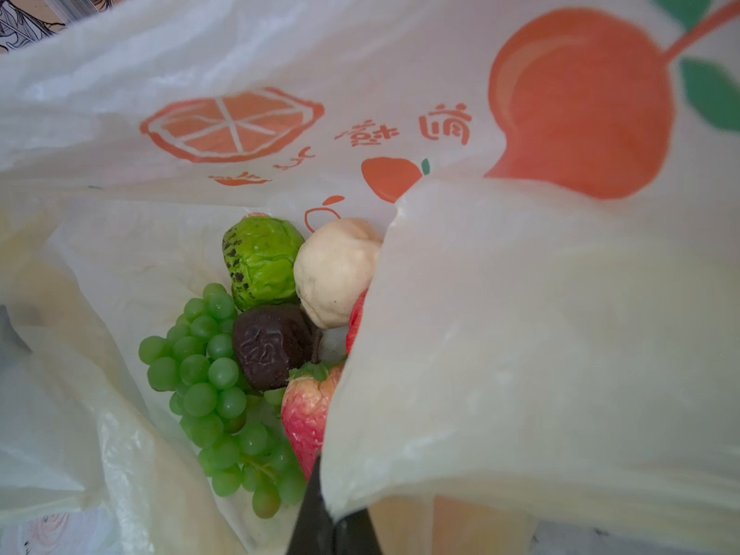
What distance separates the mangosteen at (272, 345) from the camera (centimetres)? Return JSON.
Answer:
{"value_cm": 19.0}
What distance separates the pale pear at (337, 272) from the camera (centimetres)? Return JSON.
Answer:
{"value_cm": 18.5}
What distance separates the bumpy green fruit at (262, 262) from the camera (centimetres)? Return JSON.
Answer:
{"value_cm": 21.0}
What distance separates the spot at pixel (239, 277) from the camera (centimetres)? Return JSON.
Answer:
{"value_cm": 21.2}
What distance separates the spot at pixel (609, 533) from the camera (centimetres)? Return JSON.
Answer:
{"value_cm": 15.3}
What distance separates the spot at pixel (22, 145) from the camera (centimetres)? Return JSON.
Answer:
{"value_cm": 9.0}
